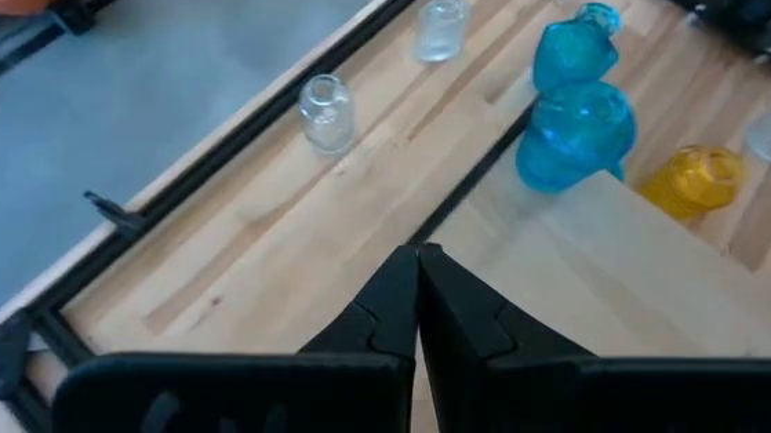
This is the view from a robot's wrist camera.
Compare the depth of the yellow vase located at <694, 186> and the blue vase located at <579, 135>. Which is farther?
yellow vase

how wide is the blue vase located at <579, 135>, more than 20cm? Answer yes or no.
no

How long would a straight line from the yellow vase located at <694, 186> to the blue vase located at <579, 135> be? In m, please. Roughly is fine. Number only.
0.24

